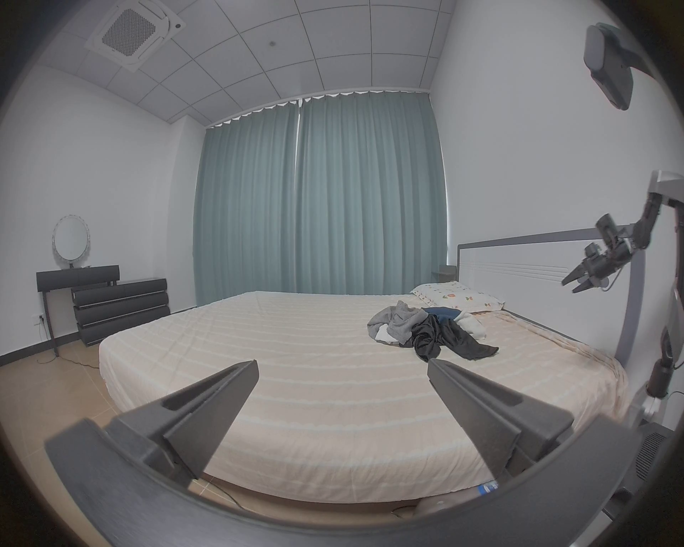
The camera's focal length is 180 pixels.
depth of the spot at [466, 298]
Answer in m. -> 0.977 m or so.
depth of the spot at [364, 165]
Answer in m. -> 1.846 m or so.
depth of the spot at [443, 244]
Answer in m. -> 1.836 m or so.
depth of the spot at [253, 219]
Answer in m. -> 2.072 m or so.
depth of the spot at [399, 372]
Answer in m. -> 0.489 m or so.
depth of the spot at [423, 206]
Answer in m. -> 1.831 m or so.
